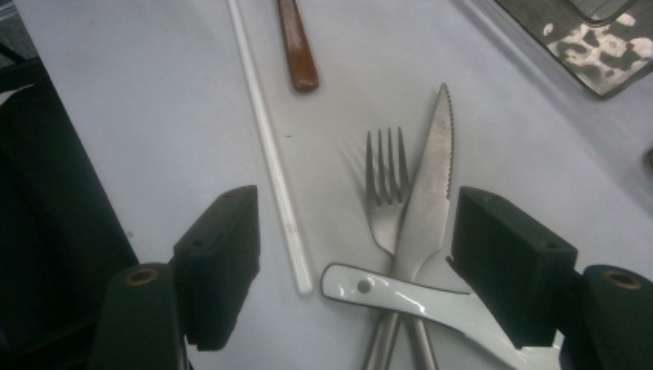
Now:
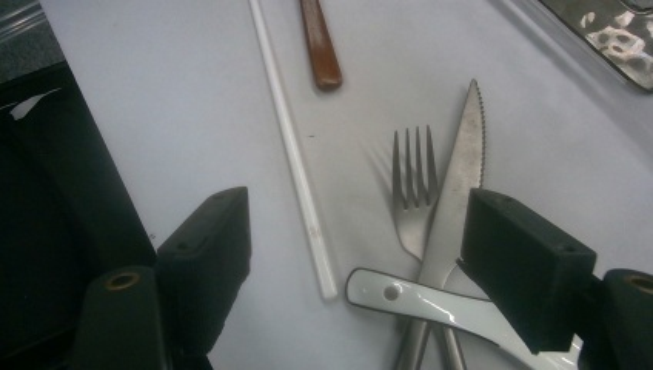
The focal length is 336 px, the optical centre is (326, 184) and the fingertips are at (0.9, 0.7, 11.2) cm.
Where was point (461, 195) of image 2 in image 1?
[431, 193]
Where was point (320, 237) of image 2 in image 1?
[296, 233]
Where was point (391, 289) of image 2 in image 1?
[364, 282]
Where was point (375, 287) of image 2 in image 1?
[349, 281]
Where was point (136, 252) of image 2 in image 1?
[113, 250]
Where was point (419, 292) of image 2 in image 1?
[392, 285]
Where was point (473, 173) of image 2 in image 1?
[442, 172]
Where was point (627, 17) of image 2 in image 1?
[583, 29]
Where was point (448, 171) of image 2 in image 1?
[419, 170]
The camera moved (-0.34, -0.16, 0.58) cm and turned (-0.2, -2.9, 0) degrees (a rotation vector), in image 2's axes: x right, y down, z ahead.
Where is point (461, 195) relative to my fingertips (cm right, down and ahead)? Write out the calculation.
In image 1: (431, 193)
Lens distortion: small
With the camera's turn undone = (431, 193) rotated by (0.2, 2.9, 0) degrees = (450, 192)
Shift in x = 450 - 461 = -11 px
Pixels from centre = 450 - 326 = 124 px
Depth = (focal length · move right - pixels from centre · move ahead) / shift = (336 · (-0.34) - 124 · 0.58) / (-11) = (-114.24 - 71.92) / (-11) = -186.16 / (-11) = 16.9 cm
Right of the camera = (x - centre x) · depth / focal length = (461 - 326) · 16.9 / 336 = 6.8 cm
Down from the camera = (y - centre y) · depth / focal length = (195 - 184) · 16.9 / 336 = 0.6 cm
Offset = (right, down, depth) - fingertips = (6.8, 0.6, 16.9) - (0.9, 0.7, 11.2) = (5.9, -0.1, 5.7) cm
Is that point where the fingertips would close? no
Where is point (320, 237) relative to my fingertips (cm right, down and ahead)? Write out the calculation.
In image 1: (296, 233)
Lens distortion: small
With the camera's turn undone = (296, 233) rotated by (0.2, 2.9, 0) degrees = (313, 232)
Shift in x = 313 - 320 = -7 px, too small to triangulate
Depth ≈ 16.8 cm
Right of the camera = (x - centre x) · depth / focal length = (320 - 326) · 16.8 / 336 = -0.3 cm
Down from the camera = (y - centre y) · depth / focal length = (237 - 184) · 16.8 / 336 = 2.7 cm
Offset = (right, down, depth) - fingertips = (-0.3, 2.7, 16.8) - (0.9, 0.7, 11.2) = (-1.2, 2.0, 5.6) cm
Is that point where the fingertips would close? no
